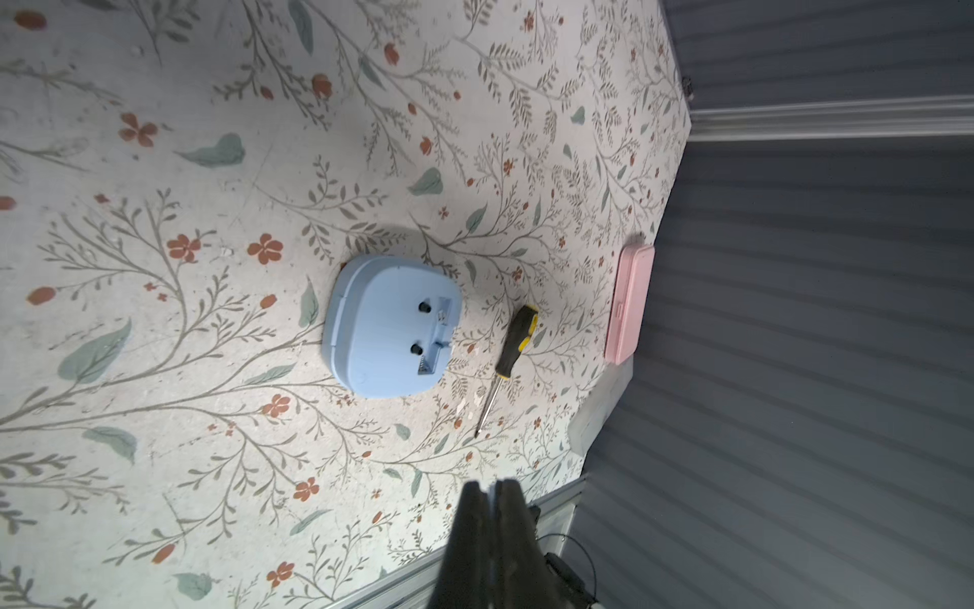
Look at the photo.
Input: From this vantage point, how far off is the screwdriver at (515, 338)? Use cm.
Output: The camera sees the screwdriver at (515, 338) at a depth of 37.6 cm.
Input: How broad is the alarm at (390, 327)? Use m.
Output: Width-wise, the alarm at (390, 327) comes in at 0.091 m.
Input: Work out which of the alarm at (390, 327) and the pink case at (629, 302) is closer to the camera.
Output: For the alarm at (390, 327) versus the pink case at (629, 302), closer to the camera is the alarm.
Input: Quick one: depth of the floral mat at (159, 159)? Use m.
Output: In camera coordinates, the floral mat at (159, 159) has a depth of 0.155 m.
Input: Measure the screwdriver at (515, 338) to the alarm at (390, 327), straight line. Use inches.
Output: From the screwdriver at (515, 338) to the alarm at (390, 327) it is 7.1 in.
